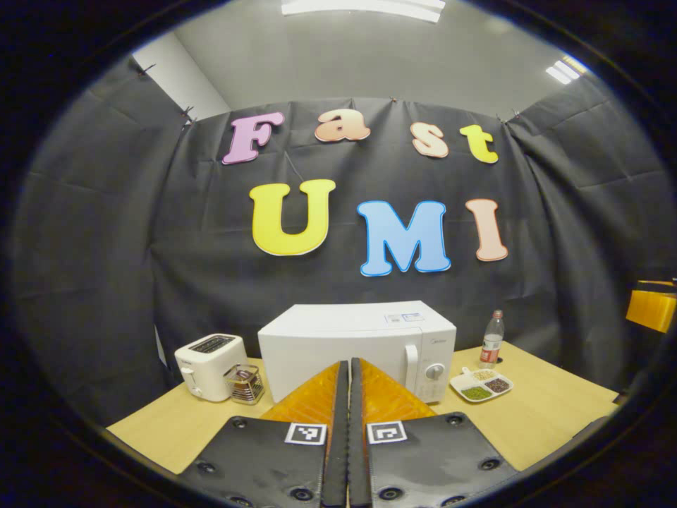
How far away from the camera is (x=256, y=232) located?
85.2cm

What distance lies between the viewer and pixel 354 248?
0.856 metres

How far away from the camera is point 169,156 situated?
846mm

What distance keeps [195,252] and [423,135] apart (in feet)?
4.008

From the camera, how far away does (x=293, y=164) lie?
2.996 feet

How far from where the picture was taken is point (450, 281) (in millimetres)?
829

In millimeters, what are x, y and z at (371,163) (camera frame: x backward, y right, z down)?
(-904, 143, -450)

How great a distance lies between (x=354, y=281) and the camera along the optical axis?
845mm

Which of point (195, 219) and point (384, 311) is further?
point (195, 219)

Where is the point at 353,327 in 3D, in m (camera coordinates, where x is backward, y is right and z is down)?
(-0.475, 0.033, 0.184)

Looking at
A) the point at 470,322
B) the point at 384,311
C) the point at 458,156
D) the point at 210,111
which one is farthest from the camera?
the point at 210,111

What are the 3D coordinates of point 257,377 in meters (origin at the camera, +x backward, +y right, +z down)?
(-0.547, -0.244, 0.412)

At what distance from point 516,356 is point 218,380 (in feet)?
3.286

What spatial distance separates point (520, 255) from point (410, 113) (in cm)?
99.4

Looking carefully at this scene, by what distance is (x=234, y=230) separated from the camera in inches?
33.52

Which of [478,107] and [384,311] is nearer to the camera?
[384,311]

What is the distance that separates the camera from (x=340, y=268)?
84.8cm

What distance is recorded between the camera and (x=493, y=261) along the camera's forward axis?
0.824m

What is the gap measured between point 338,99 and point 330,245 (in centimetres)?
92.5

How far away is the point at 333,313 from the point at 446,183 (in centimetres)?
79.3

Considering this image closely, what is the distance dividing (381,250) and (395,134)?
649mm

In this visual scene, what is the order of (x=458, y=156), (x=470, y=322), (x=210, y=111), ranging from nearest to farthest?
1. (x=470, y=322)
2. (x=458, y=156)
3. (x=210, y=111)

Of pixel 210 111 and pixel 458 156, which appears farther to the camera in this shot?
pixel 210 111
